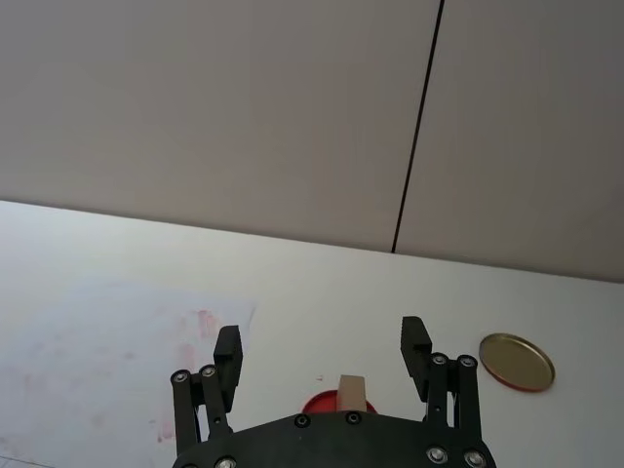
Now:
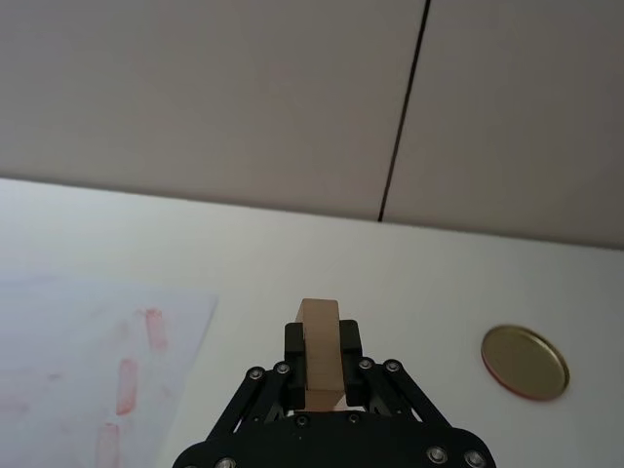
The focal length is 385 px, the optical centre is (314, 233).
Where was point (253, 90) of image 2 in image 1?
[291, 141]
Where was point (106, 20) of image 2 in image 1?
[183, 90]
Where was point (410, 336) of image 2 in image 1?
hidden
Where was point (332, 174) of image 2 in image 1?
[352, 210]
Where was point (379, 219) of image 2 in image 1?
[392, 251]
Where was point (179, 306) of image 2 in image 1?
[225, 309]
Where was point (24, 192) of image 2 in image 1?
[98, 221]
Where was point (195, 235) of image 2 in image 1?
[237, 257]
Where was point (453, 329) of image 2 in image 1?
[455, 335]
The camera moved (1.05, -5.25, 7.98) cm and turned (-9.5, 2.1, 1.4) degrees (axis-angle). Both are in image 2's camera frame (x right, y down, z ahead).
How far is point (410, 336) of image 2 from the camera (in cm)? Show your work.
Same point in image 1: hidden, so can't triangulate
Depth by eye ≈ 34.8 cm
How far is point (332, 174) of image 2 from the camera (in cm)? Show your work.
Same point in image 1: (352, 210)
Lens distortion: small
Corrected for the turn = (352, 210) rotated by (9.5, -2.1, -1.4) degrees = (337, 144)
Shift in y = 144 − 174 = -30 px
Pixels from centre = 144 − 233 = -89 px
Depth = (focal length × move down − pixels from centre × move ahead) / shift = (385 × (-5.25) − (-89) × 7.98) / (-30) = (-2021.25 − (-710.22)) / (-30) = -1311.03 / (-30) = 43.7 cm
